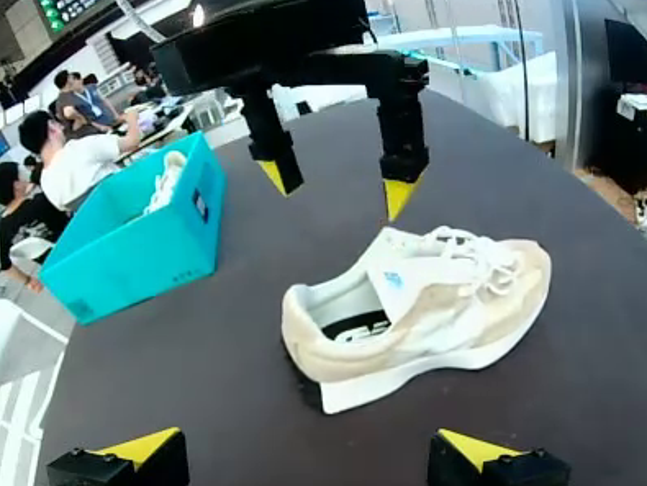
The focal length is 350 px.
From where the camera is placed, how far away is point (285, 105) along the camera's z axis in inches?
78.33

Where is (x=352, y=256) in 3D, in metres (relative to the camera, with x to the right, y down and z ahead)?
(0.040, 0.017, 0.471)

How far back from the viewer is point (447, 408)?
0.900ft

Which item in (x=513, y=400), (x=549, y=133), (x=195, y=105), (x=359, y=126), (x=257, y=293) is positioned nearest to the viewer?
(x=513, y=400)

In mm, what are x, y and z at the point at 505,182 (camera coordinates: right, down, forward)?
(302, -112, 521)

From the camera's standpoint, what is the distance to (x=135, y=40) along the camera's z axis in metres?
5.055

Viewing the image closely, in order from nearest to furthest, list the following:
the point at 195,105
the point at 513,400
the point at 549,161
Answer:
1. the point at 513,400
2. the point at 549,161
3. the point at 195,105

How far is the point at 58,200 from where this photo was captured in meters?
1.305

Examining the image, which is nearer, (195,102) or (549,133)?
(549,133)

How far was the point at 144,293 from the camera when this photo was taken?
1.698 ft

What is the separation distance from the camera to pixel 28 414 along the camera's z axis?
1354 millimetres

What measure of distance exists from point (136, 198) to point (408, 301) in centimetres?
77.1

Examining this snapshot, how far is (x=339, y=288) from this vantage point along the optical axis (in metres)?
0.315

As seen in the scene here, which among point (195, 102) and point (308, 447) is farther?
point (195, 102)

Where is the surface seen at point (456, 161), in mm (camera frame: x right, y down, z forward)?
(245, -160, 604)

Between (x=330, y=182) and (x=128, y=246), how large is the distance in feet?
1.223

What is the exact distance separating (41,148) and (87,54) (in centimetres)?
606.9

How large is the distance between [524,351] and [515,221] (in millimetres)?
215

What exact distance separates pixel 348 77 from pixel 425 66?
0.129 feet

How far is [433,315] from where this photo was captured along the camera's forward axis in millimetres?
256

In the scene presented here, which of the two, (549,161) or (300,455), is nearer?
(300,455)

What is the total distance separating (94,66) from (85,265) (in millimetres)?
7101

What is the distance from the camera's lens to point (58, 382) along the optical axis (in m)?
0.429
